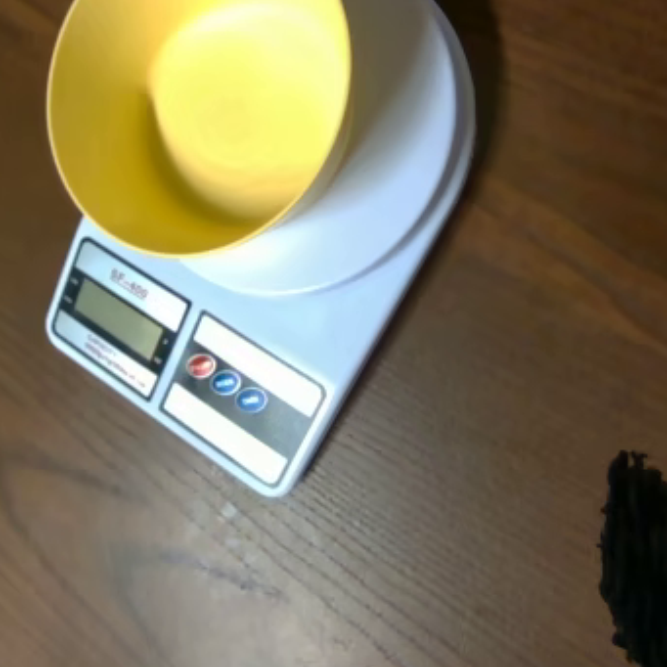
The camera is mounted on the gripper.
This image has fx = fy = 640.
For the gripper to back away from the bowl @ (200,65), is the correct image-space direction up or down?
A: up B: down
B
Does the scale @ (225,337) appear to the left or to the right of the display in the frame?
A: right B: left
A
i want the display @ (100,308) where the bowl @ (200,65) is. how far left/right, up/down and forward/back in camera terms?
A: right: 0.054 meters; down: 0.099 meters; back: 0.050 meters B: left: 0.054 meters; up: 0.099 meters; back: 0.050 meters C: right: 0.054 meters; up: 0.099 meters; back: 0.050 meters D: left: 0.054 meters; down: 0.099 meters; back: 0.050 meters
C
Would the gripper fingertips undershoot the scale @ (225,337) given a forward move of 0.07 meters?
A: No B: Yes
B
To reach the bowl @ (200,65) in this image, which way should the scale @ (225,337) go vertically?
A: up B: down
A
